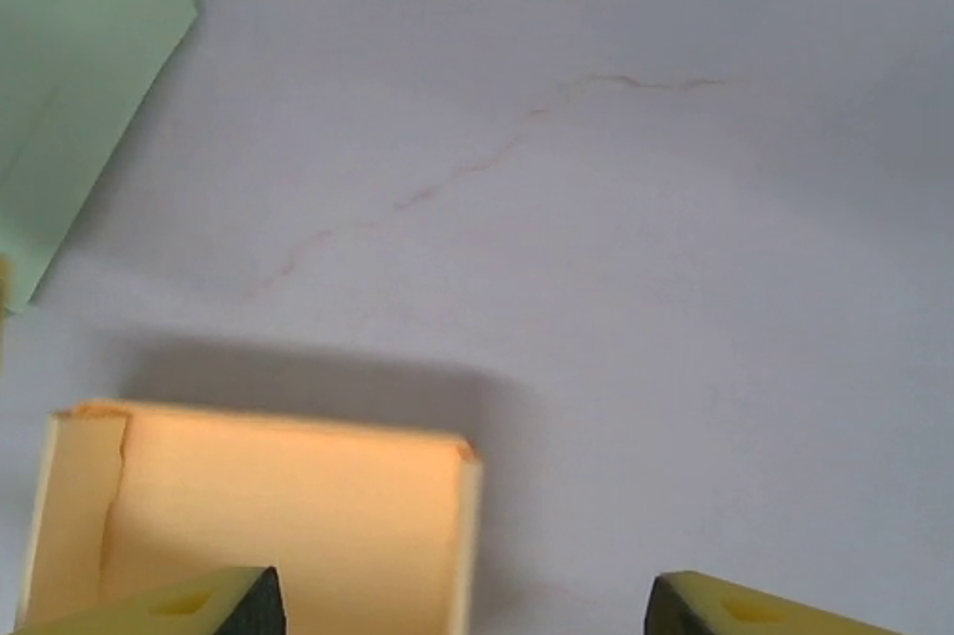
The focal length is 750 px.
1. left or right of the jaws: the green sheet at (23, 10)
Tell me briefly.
Looks like left.
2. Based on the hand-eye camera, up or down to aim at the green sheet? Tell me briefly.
Up in the wrist-cam view.
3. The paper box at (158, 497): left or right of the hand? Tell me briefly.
It's left for the paper box.
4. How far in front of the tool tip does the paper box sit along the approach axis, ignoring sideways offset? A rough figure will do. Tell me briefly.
About 7 inches.
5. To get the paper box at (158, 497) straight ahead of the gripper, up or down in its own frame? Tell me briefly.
It's down in the gripper's frame.
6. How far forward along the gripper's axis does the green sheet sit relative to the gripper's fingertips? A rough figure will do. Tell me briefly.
That'd be 11 inches.
